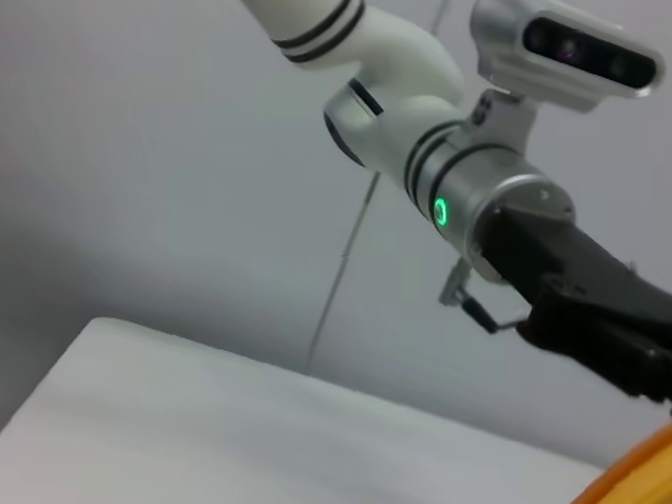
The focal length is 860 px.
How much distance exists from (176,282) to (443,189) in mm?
378

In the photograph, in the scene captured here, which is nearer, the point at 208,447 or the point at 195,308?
the point at 208,447

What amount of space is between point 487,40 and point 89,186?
0.436m

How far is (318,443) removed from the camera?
25.67 inches

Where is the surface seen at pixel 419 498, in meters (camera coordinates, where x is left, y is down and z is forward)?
(-0.058, 0.174, 0.613)

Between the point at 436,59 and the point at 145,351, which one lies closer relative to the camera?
the point at 436,59

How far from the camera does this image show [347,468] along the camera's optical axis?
62.1 centimetres

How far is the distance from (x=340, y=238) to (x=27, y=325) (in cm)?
28.7

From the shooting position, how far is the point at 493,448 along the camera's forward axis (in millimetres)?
800

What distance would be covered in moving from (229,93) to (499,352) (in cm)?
35.9

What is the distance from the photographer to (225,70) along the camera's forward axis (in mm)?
752

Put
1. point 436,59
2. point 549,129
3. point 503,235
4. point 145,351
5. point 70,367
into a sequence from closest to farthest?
point 503,235
point 436,59
point 70,367
point 145,351
point 549,129

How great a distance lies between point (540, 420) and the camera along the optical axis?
34.22 inches

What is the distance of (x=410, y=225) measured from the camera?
810 millimetres

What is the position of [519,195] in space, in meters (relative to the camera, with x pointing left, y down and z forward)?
(-0.095, -0.029, 0.448)

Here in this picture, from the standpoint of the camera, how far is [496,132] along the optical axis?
483 mm

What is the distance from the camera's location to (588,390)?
86.6 cm

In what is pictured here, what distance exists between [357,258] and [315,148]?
0.112 meters

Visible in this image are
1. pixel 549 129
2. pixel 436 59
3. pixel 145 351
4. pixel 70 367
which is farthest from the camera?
pixel 549 129

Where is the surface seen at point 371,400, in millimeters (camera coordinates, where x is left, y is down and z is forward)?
(-34, 139, 813)

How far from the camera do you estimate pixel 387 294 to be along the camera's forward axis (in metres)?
0.823

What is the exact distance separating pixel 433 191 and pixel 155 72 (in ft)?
1.171

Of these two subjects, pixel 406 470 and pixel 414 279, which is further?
pixel 414 279
